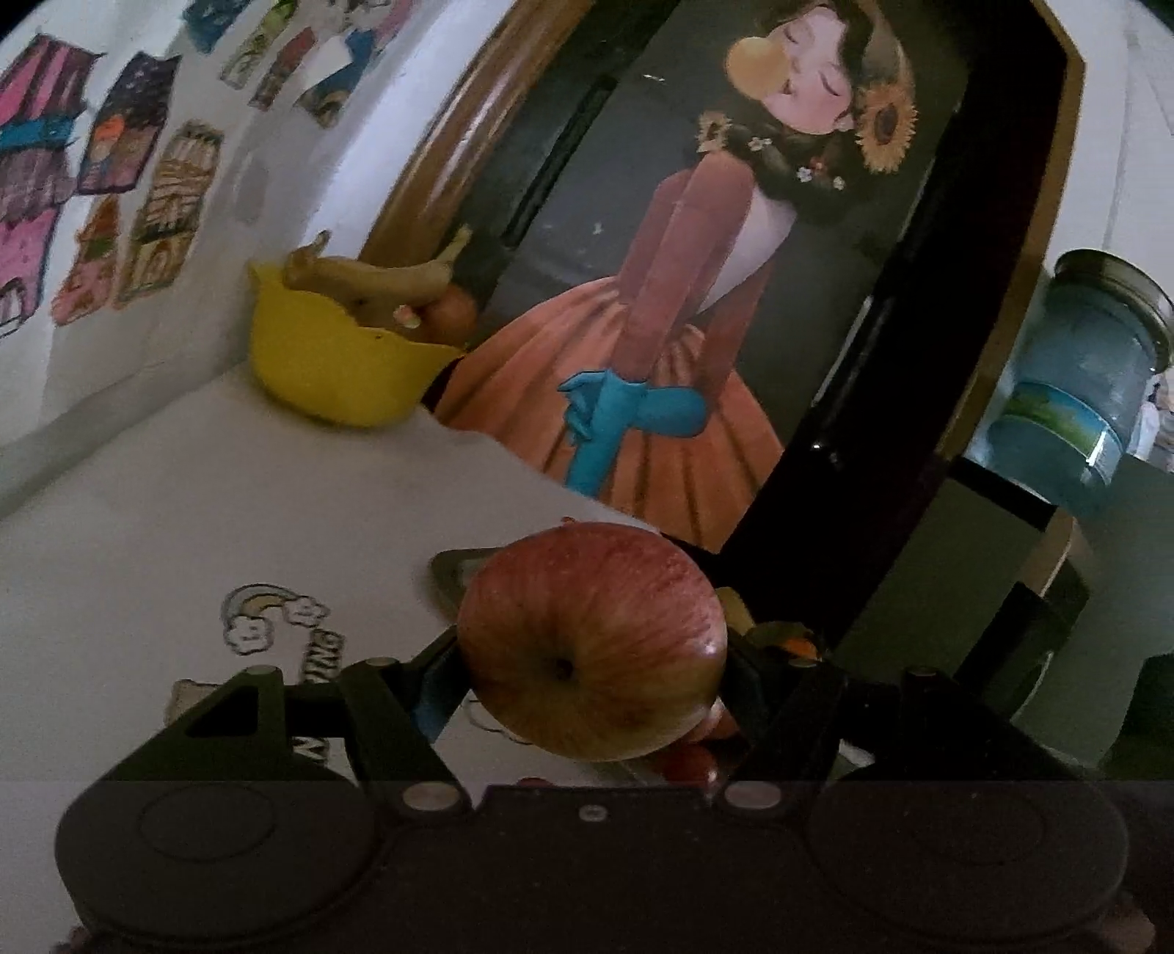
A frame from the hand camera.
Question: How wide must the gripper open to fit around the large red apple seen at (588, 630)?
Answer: 62 mm.

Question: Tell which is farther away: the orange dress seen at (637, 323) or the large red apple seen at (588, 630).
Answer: The orange dress.

